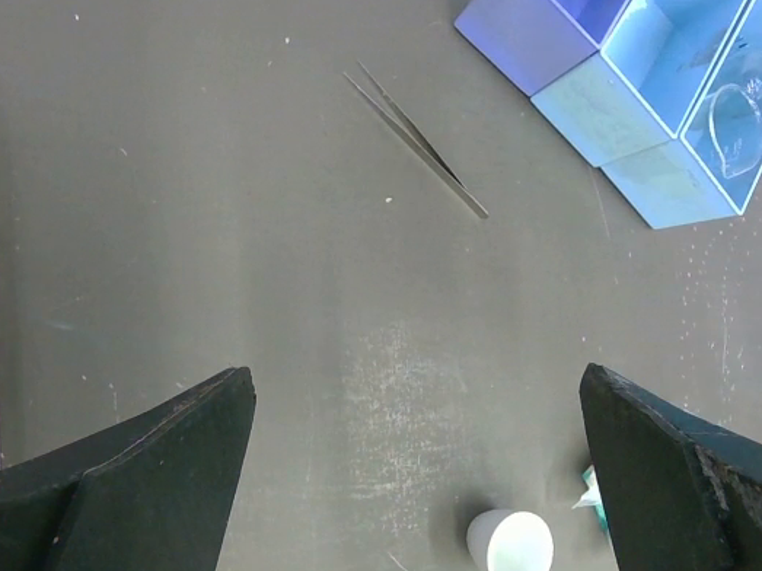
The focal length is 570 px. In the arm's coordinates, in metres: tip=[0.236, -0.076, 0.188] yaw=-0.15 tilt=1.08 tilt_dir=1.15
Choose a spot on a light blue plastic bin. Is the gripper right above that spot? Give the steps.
Light blue plastic bin: pixel (625, 102)
Spot straight below the gripper: (278, 387)
Error right in the picture: about 0.189 m
Error up in the picture: about 0.169 m
Picture right, in the arm's axes = (cos(yaw), sin(yaw)) = (cos(-0.15), sin(-0.15)) = (0.989, -0.149)
Picture up, in the arm's axes = (-sin(yaw), cos(yaw)) = (0.149, 0.989)
Move = error right * picture right + error up * picture up = 0.189 * (0.989, -0.149) + 0.169 * (0.149, 0.989) = (0.212, 0.139) m
New position = tip + move = (0.236, -0.076) + (0.212, 0.139) = (0.448, 0.063) m
Length of the move = sqrt(0.212^2 + 0.139^2) = 0.254 m
Lined up (within 0.02 m)? 0.254 >= 0.02, so no
